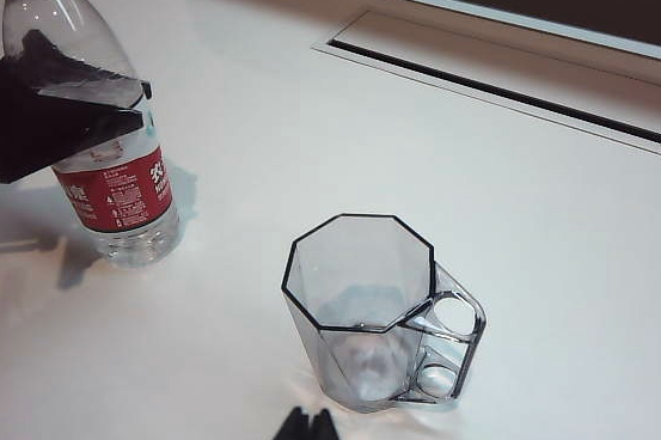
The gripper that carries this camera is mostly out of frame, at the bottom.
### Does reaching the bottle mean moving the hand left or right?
left

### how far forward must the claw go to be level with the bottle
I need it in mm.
about 247 mm

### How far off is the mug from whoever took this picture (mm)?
about 344 mm

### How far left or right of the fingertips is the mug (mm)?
right by 8 mm

